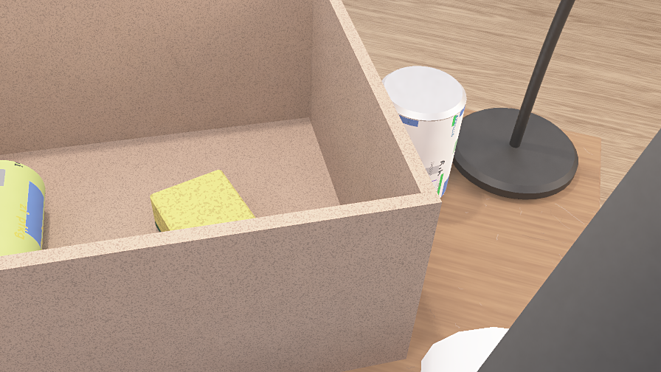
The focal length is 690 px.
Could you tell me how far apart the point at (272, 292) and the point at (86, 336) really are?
approx. 11.2 centimeters
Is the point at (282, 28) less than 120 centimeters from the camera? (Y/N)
Y
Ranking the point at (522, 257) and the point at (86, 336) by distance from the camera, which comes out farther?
the point at (522, 257)
